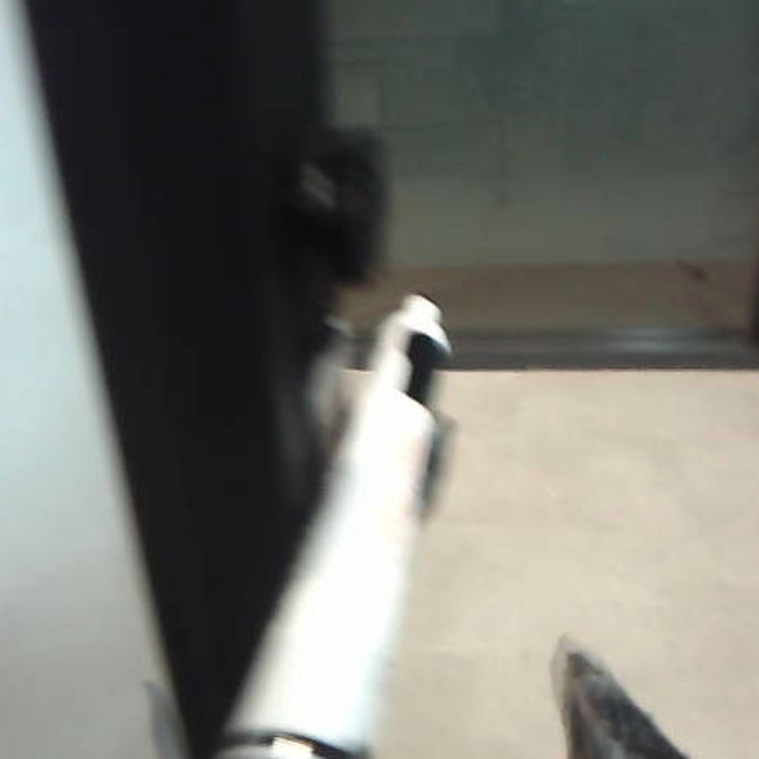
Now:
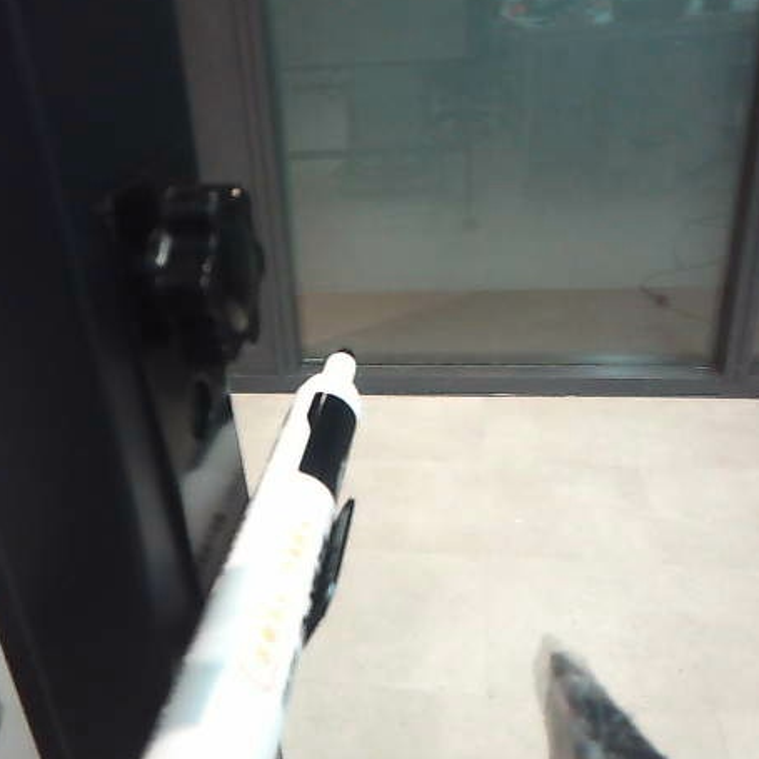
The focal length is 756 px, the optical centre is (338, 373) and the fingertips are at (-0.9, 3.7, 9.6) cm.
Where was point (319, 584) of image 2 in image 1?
[426, 485]
